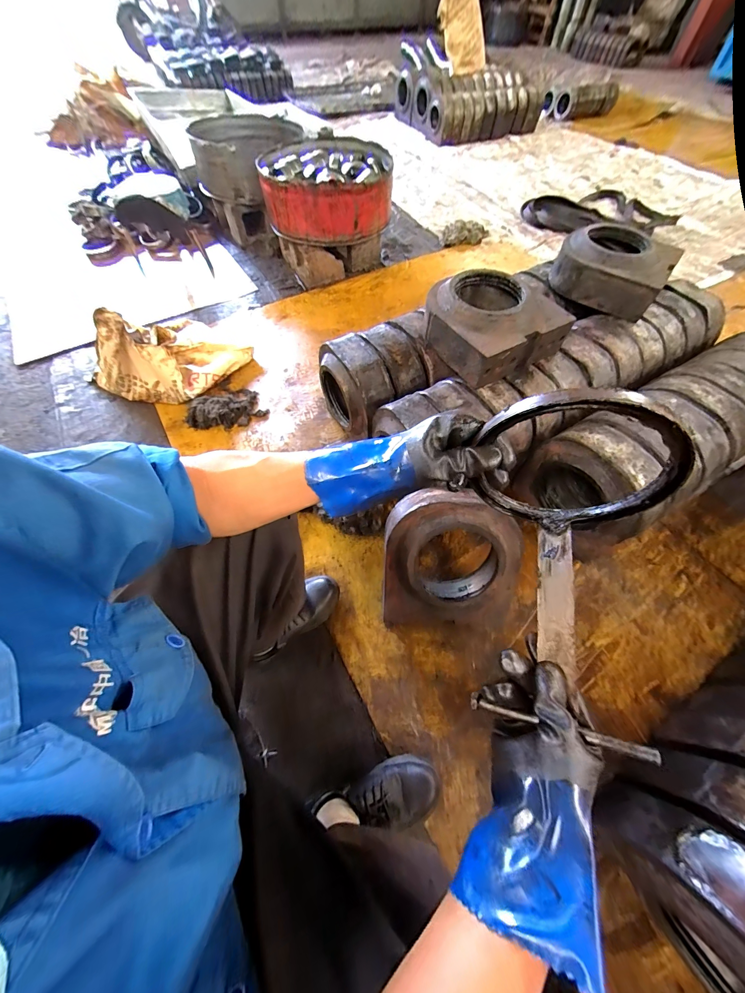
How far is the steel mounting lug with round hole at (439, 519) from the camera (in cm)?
74.1
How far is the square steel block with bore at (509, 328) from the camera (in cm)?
86.5
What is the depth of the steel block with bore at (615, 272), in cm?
99.3
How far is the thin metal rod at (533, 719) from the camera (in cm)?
31.5
